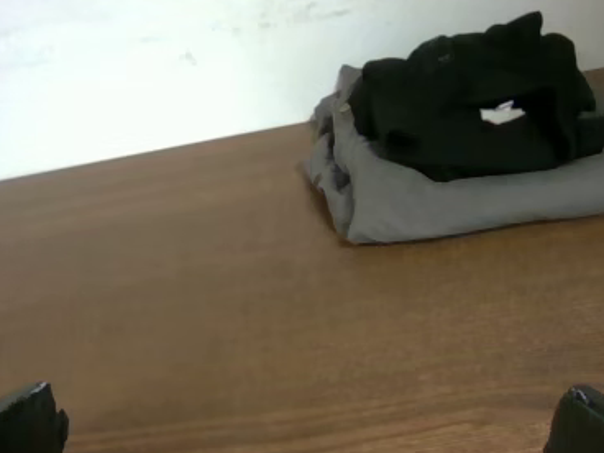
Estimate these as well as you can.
> Assuming the fingertips can cover 0.1 m in a straight line, is the grey garment @ <393, 207> too far for them to reach?
(1) No (2) Yes
(2)
> Where the grey garment @ <393, 207> currently is, that's where the black garment @ <420, 96> should go; what's the move in the camera's left/right, up/down and forward/back directions?
(1) left 0.034 m / up 0.096 m / back 0.064 m (2) left 0.034 m / down 0.096 m / back 0.064 m (3) right 0.034 m / down 0.096 m / back 0.064 m (4) right 0.034 m / up 0.096 m / back 0.064 m
(2)
